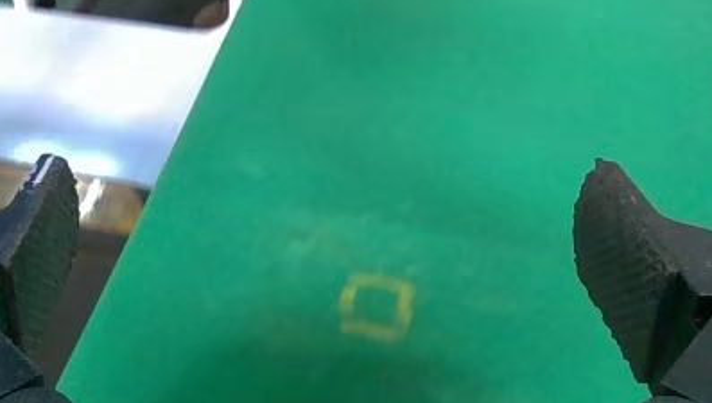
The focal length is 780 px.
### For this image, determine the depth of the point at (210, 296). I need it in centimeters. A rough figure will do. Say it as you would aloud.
forty-three centimetres

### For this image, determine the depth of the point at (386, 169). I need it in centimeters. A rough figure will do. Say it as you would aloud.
fifty centimetres

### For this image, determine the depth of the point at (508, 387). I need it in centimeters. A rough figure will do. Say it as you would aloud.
forty-one centimetres

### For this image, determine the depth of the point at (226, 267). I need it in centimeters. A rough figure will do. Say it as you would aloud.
forty-four centimetres

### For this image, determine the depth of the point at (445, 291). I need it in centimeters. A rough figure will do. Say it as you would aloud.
forty-four centimetres

